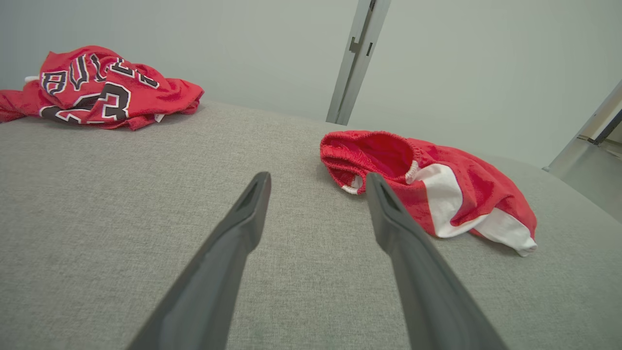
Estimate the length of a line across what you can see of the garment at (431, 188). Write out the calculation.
Actual span ≈ 25.7 cm
Edges: (324, 162), (534, 214)
Apparent span = sqrt((534 - 324)^2 + (214 - 162)^2) = 216 px
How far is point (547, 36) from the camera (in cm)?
69.1
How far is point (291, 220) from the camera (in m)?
0.231
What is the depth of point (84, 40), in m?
0.573
